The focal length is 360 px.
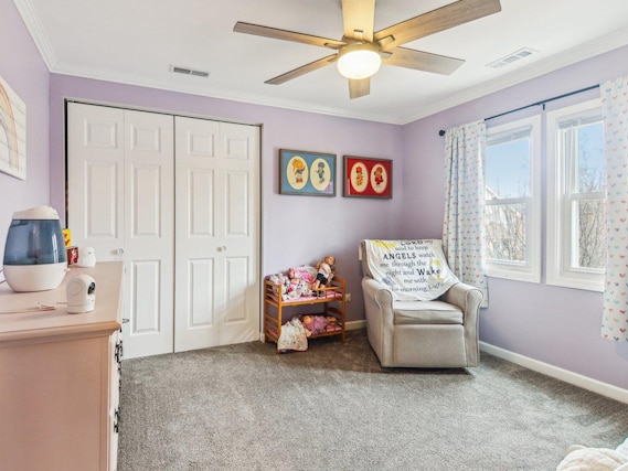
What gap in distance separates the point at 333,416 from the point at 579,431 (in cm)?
136

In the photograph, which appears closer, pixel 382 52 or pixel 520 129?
pixel 382 52

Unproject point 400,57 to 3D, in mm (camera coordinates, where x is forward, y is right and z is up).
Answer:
(2148, 502, 1041)

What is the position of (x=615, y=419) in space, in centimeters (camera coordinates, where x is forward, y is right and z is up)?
(222, 178, -109)

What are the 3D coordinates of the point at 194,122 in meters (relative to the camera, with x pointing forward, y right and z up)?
(3.19, -1.07, 1.00)

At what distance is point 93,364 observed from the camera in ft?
3.02

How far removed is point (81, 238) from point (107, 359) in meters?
2.28

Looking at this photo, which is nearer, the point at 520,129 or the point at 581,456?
the point at 581,456

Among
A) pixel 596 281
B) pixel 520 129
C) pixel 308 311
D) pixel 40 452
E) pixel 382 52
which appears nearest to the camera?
pixel 40 452

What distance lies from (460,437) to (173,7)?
2.87 metres

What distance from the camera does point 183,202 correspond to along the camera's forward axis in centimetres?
315

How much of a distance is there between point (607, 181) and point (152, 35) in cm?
310

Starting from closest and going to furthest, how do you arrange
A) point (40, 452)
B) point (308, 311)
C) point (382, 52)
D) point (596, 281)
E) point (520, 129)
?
1. point (40, 452)
2. point (382, 52)
3. point (596, 281)
4. point (520, 129)
5. point (308, 311)

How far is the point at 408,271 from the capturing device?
3.34 metres

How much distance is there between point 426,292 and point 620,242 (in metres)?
1.35

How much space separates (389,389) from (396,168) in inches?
100

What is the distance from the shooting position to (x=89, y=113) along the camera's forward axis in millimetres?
2810

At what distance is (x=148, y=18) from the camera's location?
2.11 metres

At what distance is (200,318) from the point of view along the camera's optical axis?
326 cm

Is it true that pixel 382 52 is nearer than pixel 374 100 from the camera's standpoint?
Yes

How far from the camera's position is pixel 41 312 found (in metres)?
1.00

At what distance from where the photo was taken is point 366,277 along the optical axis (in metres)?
3.39

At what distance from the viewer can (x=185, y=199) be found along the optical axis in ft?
10.4
